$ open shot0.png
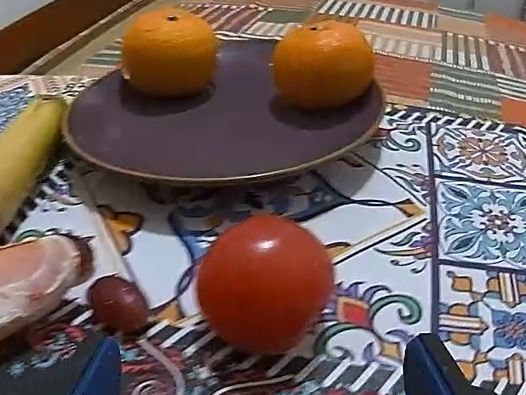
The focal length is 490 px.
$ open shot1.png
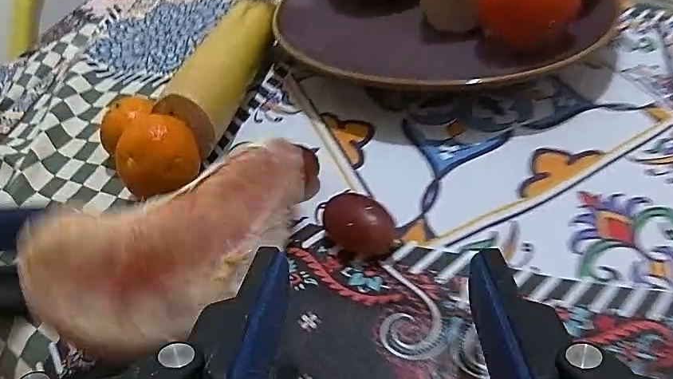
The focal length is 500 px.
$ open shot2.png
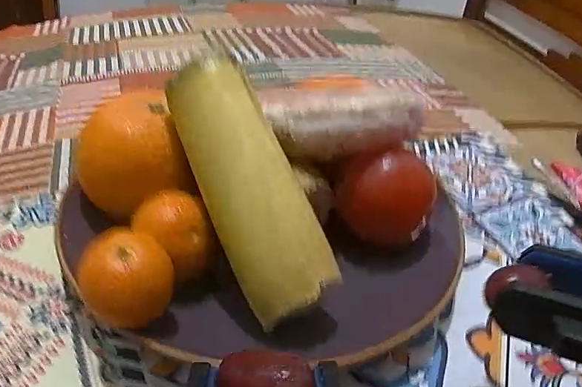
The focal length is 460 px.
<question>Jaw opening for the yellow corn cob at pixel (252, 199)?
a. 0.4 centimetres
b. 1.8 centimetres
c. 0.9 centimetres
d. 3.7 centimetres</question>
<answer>d</answer>
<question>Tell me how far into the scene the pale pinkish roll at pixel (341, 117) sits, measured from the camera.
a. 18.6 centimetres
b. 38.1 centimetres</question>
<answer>a</answer>
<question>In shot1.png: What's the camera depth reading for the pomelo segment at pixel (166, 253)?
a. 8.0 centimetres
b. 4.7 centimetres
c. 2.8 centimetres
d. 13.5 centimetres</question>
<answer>d</answer>
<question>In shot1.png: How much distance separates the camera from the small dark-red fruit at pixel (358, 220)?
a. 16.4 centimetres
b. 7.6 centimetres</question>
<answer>a</answer>
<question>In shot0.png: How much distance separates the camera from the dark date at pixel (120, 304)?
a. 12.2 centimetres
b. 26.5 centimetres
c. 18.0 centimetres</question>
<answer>c</answer>
